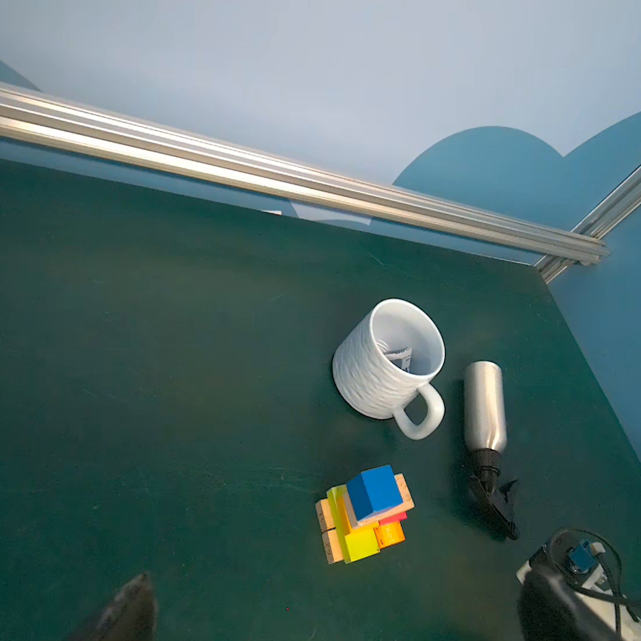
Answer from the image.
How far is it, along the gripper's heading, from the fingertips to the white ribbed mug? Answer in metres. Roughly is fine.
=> about 0.29 metres
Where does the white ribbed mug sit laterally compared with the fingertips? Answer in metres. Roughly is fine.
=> right 0.05 metres
